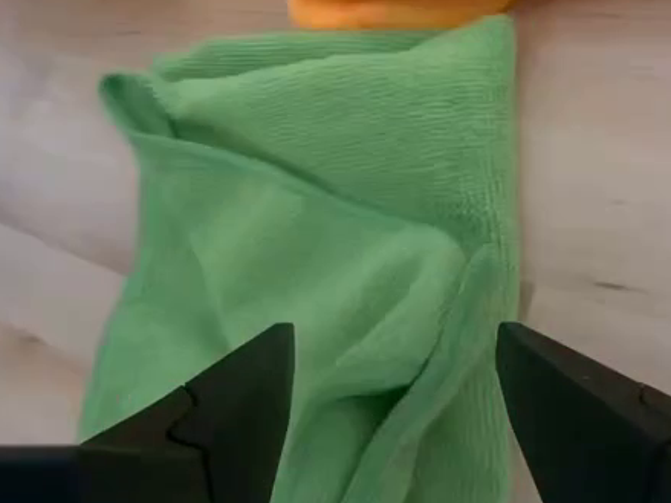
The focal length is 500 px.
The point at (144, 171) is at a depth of 211mm.
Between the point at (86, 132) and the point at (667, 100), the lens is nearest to the point at (667, 100).
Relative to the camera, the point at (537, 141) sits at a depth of 156mm.
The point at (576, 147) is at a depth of 150mm.
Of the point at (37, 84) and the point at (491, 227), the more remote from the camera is the point at (37, 84).
